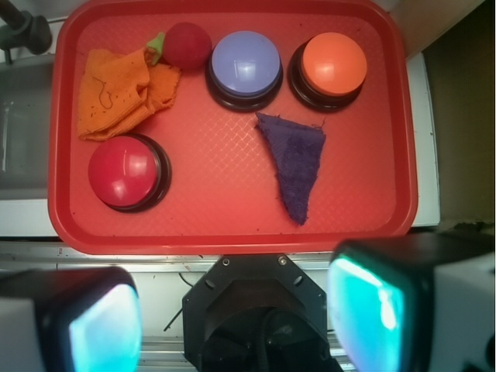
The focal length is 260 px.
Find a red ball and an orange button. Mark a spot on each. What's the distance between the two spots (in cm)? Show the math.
Red ball: pixel (187, 46), depth ≈ 28.7 cm
Orange button: pixel (333, 69), depth ≈ 27.9 cm
Offset in the image plane ≈ 16.8 cm
Depth offset = 28.7 − 27.9 = 0.8 cm
Distance = √(offset in the image plane² + depth offset²) = √(16.8² + 0.8²) = 16.8 cm
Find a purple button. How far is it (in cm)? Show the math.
Position in the image: (246, 67)
Edges: (208, 66), (280, 66)
Size in pixels = 280 − 208 = 72 px
True size ≈ 8.2 cm
Depth = focal length × true size / size in pixels = 260 × 8.2 / 72 = 29.6 cm
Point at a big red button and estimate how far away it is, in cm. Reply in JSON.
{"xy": [125, 173], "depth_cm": 27.1}
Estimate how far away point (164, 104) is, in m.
0.308
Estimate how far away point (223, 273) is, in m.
0.283
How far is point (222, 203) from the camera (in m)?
0.307
